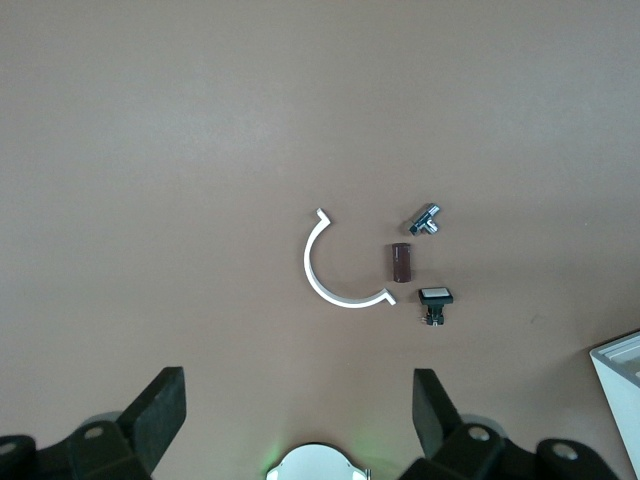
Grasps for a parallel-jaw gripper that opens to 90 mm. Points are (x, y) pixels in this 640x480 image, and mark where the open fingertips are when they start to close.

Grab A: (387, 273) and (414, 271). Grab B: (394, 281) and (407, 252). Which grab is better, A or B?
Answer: A

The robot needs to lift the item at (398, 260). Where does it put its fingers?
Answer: [[386, 262], [414, 260]]

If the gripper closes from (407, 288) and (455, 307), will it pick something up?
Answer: Yes

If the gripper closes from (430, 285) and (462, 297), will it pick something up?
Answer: No

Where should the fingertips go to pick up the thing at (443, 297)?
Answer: [[434, 284], [434, 327]]

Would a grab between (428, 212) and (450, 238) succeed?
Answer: No

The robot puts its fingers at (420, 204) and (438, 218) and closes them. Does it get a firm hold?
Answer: Yes

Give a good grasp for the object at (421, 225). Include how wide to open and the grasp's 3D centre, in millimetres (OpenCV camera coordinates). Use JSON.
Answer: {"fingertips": [[415, 209], [437, 235]], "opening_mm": 58, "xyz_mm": [168, -36, 630]}

